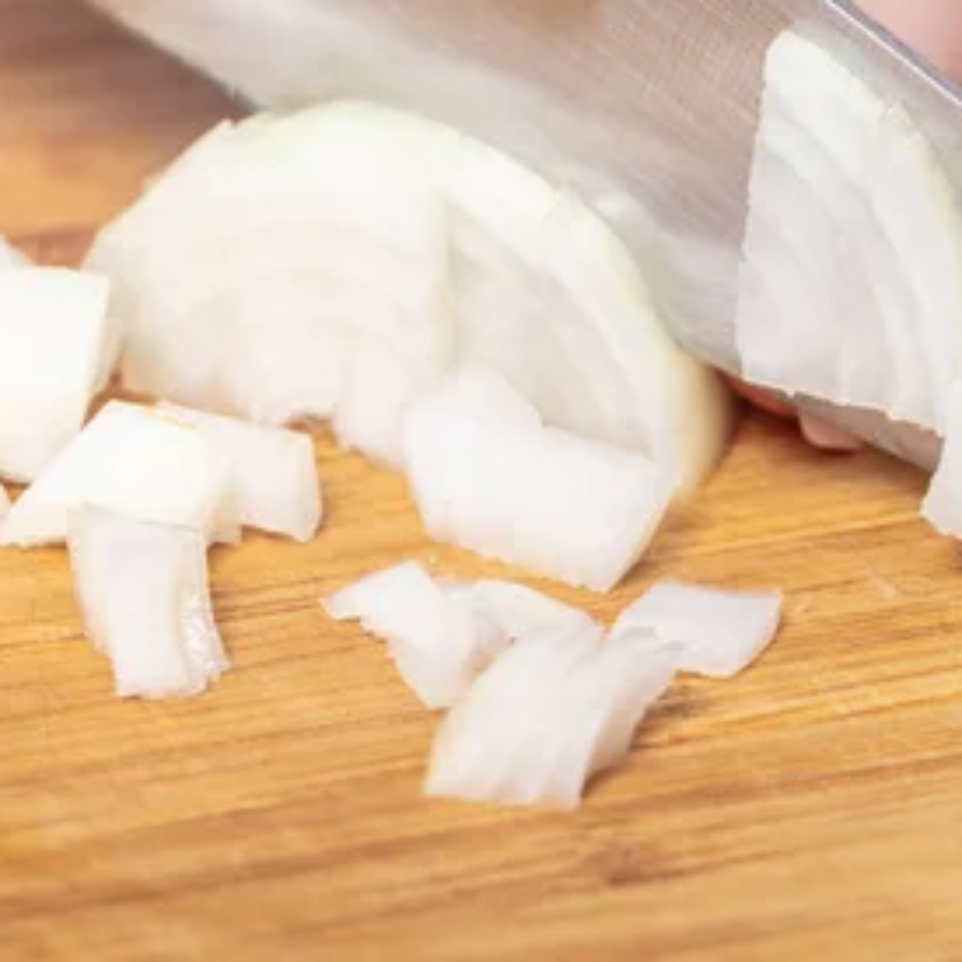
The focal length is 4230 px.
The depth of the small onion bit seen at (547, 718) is 28 cm.
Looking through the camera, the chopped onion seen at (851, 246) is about 31 cm away.
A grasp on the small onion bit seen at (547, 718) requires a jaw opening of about 1 cm.
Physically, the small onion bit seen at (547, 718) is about 2 cm in length.
